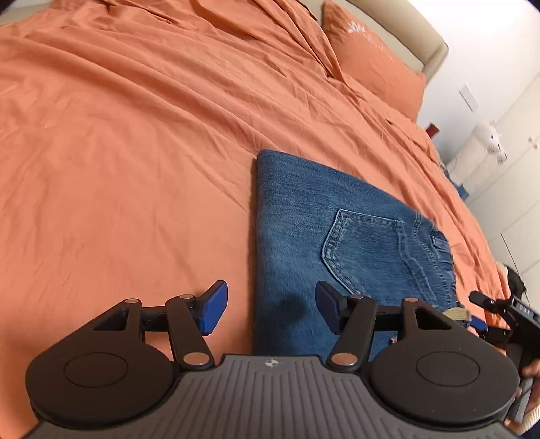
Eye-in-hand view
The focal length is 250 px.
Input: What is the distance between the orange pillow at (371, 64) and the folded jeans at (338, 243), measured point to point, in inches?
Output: 38.5 in.
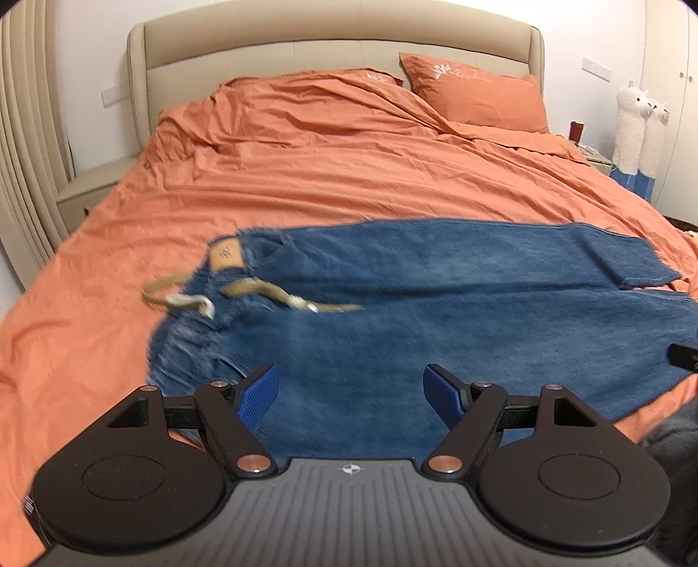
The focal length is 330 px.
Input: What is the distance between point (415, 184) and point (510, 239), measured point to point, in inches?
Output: 9.1 in.
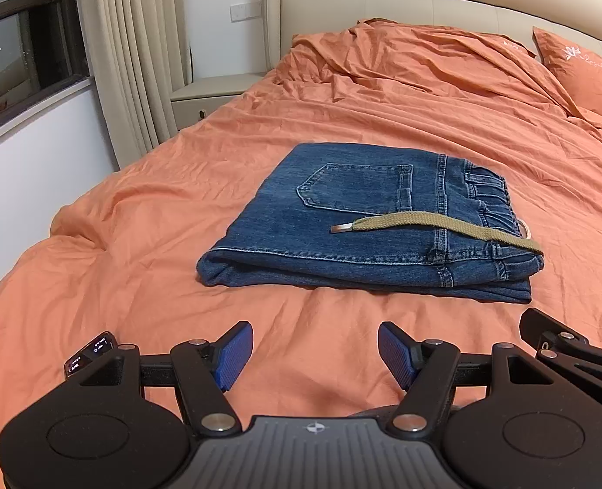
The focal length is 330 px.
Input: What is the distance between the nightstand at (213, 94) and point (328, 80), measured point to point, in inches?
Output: 24.0 in.
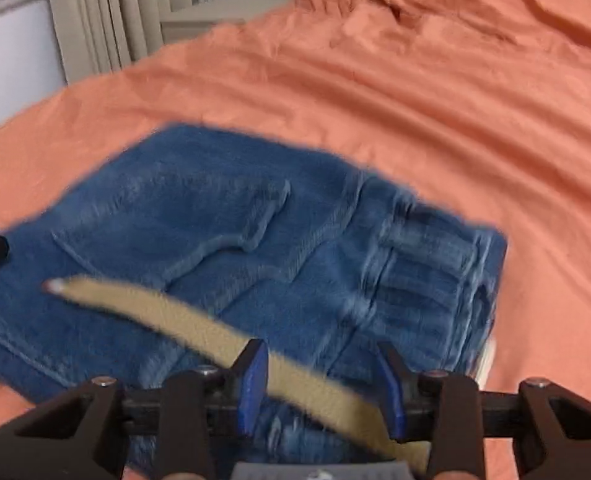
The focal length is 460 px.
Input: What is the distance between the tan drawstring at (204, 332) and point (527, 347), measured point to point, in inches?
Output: 6.9 in.
